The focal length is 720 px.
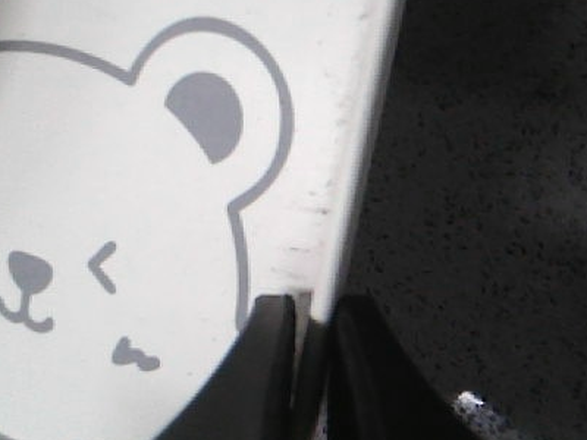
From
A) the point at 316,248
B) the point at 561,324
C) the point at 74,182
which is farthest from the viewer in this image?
the point at 561,324

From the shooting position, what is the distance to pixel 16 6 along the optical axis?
14.3 centimetres

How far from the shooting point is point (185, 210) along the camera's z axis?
0.447 feet

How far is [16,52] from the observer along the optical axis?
0.147 metres

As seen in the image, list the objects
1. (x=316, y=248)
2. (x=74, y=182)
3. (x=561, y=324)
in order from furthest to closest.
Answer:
(x=561, y=324)
(x=74, y=182)
(x=316, y=248)

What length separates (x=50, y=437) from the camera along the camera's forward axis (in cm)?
15.3

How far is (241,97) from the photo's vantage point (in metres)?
0.129

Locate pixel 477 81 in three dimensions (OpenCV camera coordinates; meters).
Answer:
(0.057, -0.043, 0.221)

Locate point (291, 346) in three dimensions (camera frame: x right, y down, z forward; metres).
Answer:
(0.000, 0.017, 0.099)

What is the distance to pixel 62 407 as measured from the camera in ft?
0.495

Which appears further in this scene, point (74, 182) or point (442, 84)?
point (442, 84)

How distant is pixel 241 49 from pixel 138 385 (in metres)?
0.068

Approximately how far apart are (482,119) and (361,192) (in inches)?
4.45

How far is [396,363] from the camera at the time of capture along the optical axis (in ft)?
0.307

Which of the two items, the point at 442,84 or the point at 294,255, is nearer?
the point at 294,255

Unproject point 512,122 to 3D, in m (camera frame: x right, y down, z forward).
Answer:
(0.066, -0.030, 0.216)

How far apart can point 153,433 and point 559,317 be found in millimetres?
122

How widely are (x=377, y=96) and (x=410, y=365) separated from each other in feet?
0.151

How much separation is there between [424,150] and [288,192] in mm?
110

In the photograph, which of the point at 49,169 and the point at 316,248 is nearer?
the point at 316,248

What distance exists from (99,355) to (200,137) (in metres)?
0.049

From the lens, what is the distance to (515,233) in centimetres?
21.4

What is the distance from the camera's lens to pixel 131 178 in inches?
5.55
